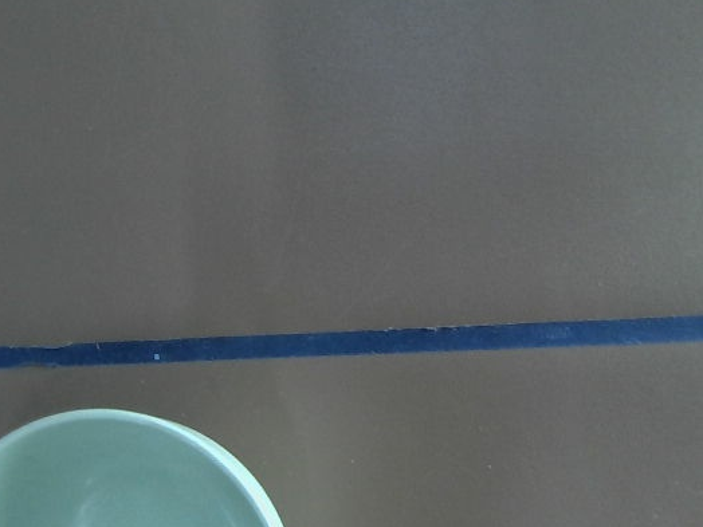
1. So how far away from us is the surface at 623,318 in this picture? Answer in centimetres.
25 cm.
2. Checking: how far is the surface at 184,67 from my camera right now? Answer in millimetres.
It's about 281 mm away.
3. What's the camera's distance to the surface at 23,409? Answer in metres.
It's roughly 0.27 m from the lens.
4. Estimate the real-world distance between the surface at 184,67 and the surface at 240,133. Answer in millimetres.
Close to 41 mm.
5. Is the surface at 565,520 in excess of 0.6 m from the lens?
nope
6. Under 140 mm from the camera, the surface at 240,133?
nope
